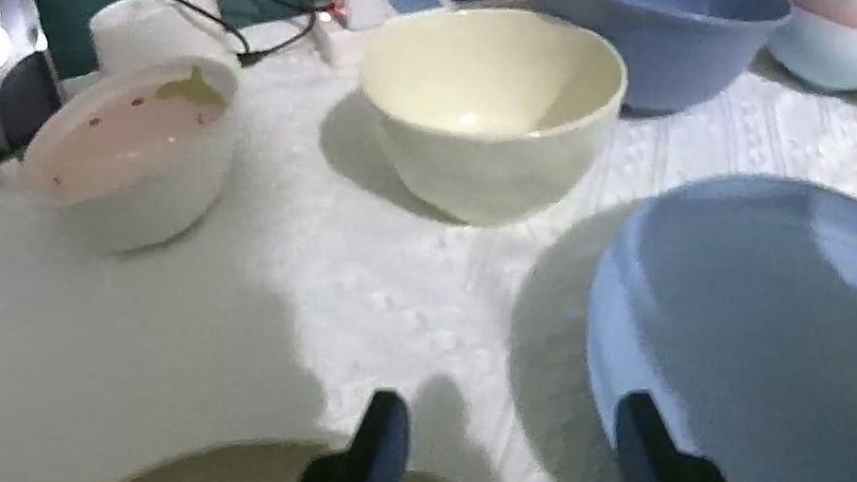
Sliding the cream bowl at [497, 106] over to the large blue plate at [787, 342] would move it in the image in this vertical direction: down.
Horizontal move in the image needed to bring the cream bowl at [497, 106] to the large blue plate at [787, 342]: right.
